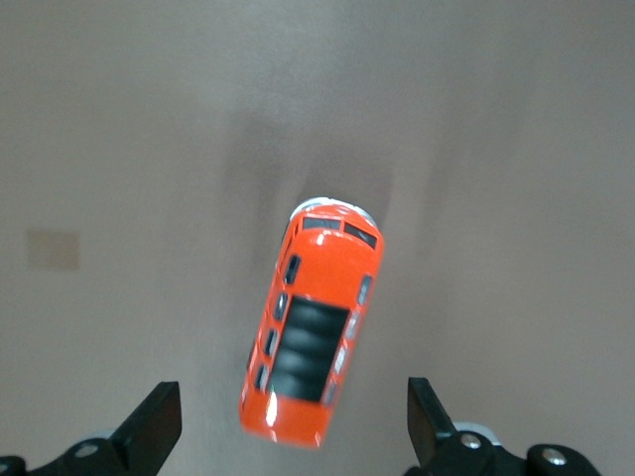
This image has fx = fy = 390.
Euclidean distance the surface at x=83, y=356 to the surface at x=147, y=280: 6.1 cm
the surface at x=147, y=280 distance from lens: 21.7 cm
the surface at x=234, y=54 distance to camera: 20.0 cm
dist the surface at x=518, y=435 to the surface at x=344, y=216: 18.7 cm
